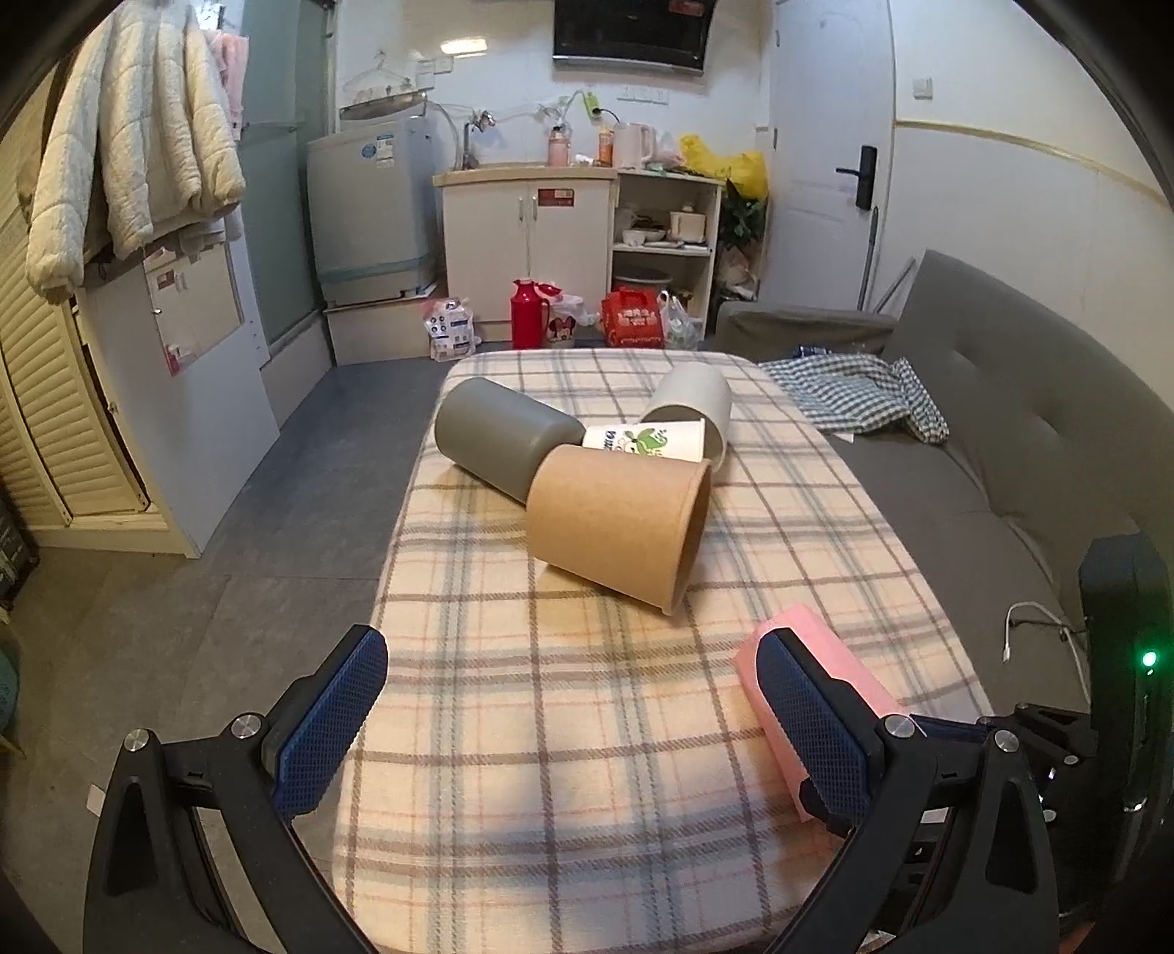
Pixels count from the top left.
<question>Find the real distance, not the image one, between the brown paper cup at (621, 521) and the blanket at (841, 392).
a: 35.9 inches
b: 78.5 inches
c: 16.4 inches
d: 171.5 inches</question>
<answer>a</answer>
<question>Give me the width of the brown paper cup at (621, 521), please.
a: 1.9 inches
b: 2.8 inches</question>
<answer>b</answer>
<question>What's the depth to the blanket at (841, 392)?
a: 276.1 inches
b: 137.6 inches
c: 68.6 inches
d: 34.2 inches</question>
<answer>d</answer>
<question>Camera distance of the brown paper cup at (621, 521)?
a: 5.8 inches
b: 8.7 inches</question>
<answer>b</answer>
